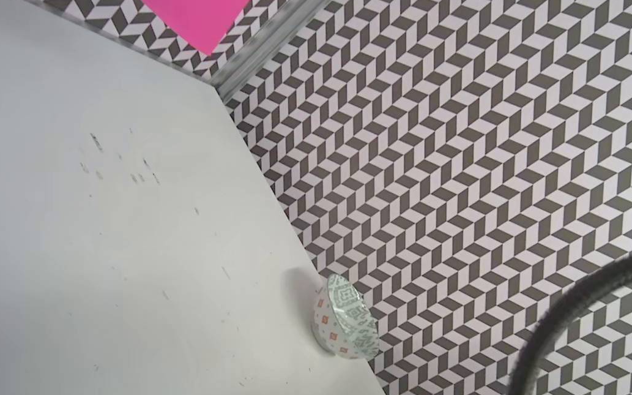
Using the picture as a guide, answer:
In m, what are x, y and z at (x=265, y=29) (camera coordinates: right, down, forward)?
(-0.078, -0.254, 0.717)

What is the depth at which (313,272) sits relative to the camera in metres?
0.65

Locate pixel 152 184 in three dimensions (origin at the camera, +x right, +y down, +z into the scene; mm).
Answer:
(-169, -9, 441)

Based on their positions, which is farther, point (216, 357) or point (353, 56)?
point (353, 56)

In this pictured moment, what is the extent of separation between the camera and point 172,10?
0.784 ft

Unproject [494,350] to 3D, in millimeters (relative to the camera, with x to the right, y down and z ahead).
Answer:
(276, 222, 601)

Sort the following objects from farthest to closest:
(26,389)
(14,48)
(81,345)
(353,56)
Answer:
(353,56)
(14,48)
(81,345)
(26,389)

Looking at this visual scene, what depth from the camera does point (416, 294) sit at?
2.126 feet

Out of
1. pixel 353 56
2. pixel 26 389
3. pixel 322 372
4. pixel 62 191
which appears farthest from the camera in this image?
pixel 353 56

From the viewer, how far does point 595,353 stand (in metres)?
0.55

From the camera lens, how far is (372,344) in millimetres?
536

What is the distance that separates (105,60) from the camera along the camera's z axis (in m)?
0.49

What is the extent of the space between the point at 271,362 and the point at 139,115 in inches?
11.91

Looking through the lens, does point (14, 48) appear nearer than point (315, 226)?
Yes

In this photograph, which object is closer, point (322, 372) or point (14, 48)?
point (14, 48)

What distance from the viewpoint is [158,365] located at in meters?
0.32

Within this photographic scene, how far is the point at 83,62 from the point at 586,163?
2.088 ft

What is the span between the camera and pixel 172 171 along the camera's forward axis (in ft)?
1.58

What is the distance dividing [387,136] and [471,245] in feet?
0.68

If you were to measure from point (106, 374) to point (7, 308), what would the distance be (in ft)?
0.24

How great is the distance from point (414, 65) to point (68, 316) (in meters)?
0.56

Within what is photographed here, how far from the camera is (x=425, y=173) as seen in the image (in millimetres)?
647

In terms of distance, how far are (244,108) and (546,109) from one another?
48.5 cm
